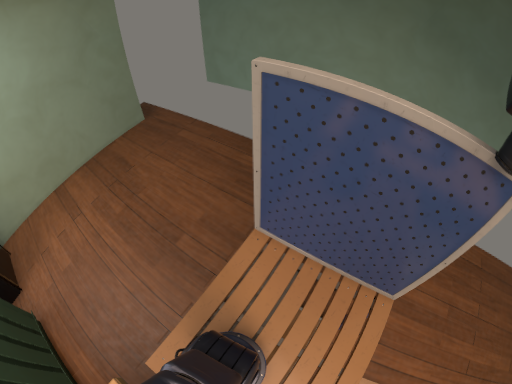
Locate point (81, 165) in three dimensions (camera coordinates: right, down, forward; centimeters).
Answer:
(-220.1, -33.4, 232.6)

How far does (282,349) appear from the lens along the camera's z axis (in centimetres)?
55.0

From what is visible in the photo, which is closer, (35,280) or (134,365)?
(134,365)

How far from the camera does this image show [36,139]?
1652mm

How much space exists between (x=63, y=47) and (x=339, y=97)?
275.8cm

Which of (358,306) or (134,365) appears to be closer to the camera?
(358,306)

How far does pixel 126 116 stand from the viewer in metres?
2.643

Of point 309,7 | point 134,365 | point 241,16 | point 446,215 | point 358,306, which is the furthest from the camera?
point 241,16

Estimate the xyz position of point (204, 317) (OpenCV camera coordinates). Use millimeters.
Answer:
(-155, 377, 613)

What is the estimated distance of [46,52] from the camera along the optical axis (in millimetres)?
1323

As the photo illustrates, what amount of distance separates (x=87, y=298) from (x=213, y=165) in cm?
169.1

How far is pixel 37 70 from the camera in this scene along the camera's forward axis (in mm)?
1334

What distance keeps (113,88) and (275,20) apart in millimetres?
2186

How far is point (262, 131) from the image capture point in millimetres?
494

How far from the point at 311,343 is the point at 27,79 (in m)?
2.970

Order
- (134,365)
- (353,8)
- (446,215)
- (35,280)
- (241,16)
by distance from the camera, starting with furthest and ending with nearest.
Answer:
(241,16), (353,8), (35,280), (134,365), (446,215)

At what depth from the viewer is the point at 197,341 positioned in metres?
0.356

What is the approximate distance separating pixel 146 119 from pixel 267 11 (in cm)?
220.0

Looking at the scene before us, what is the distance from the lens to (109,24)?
5.779ft

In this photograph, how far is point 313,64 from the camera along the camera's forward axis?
2525 millimetres

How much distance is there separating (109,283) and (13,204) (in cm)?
172.7

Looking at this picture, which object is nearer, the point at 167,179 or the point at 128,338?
the point at 128,338

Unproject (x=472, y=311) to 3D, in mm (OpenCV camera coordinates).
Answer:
(1843, 1017, 1153)
